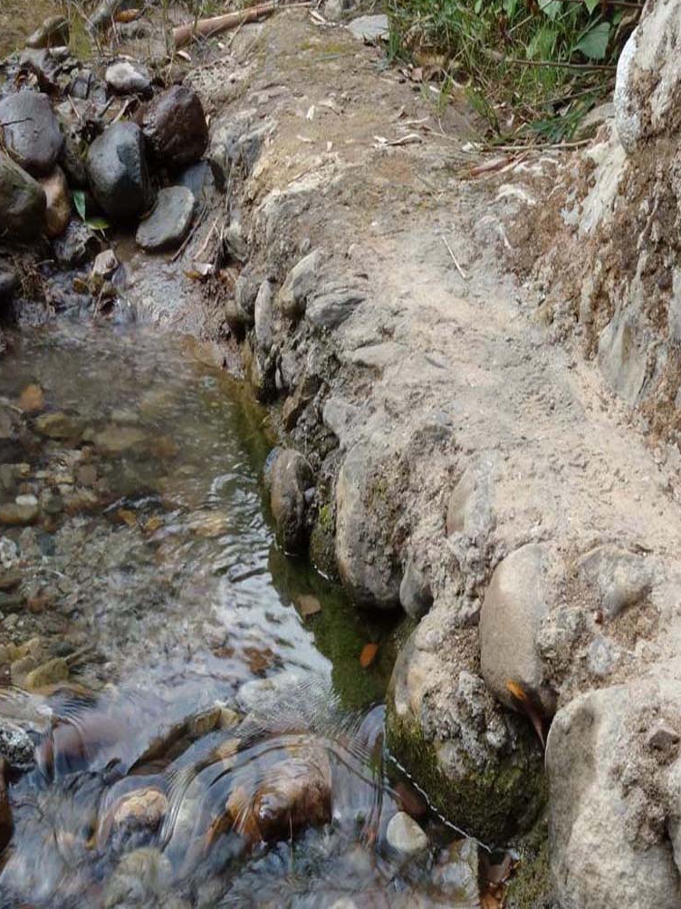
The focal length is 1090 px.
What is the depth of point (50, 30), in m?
6.906
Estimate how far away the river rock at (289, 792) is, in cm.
288.9
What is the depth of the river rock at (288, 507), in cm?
385.4
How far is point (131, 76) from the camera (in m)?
6.379
